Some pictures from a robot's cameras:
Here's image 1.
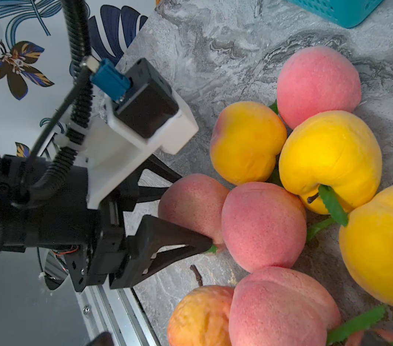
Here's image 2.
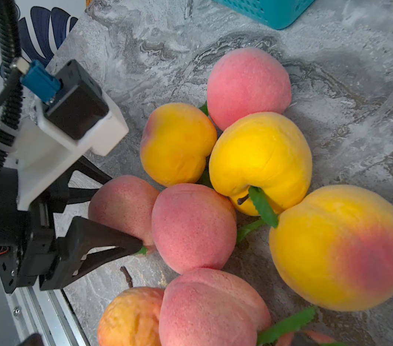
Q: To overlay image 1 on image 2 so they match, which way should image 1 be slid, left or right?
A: left
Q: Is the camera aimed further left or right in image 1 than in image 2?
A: left
